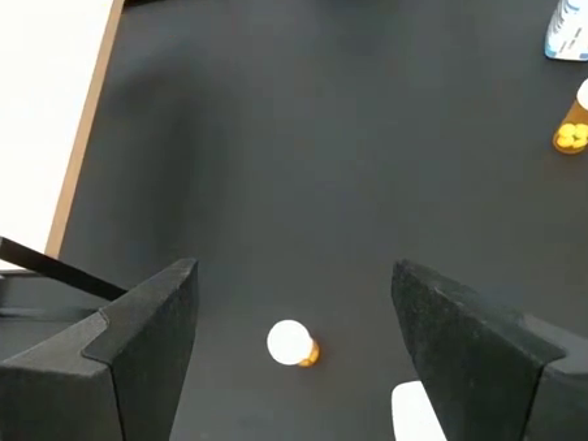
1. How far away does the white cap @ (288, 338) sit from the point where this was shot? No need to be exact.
26 centimeters
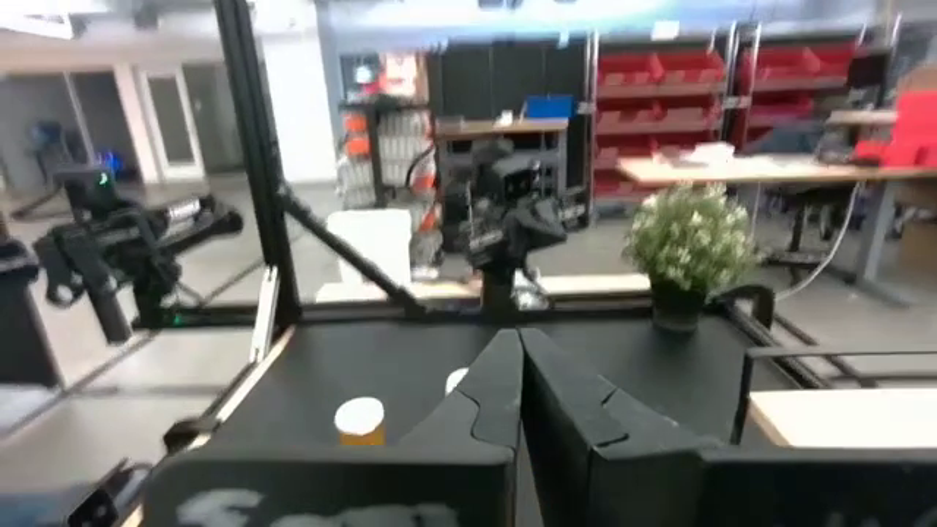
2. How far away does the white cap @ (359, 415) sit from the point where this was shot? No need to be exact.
46 centimeters
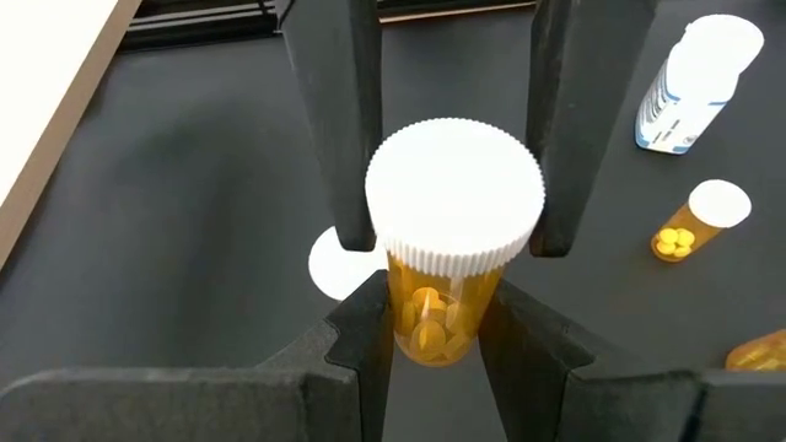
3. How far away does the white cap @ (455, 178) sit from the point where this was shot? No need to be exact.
6 centimeters
